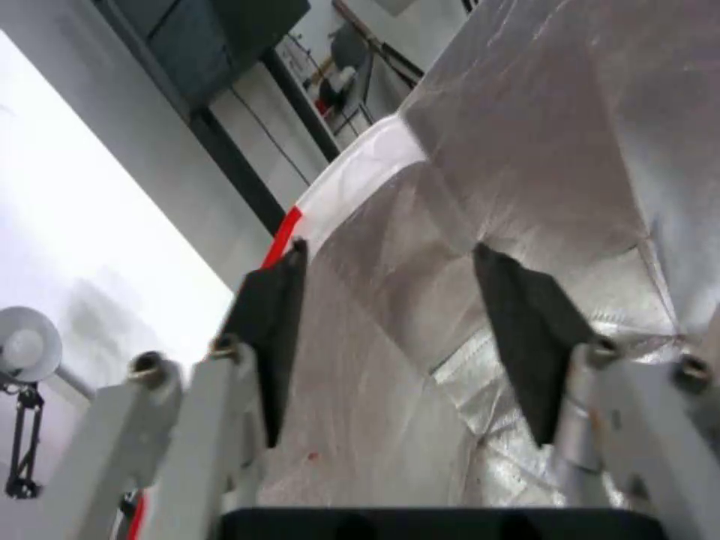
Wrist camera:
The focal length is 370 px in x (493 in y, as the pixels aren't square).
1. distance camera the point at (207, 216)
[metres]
0.834 m
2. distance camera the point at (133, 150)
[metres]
0.736 m
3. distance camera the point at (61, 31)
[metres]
0.686 m
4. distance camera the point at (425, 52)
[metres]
2.888 m
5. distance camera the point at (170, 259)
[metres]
0.795 m
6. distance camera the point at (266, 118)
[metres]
1.105 m
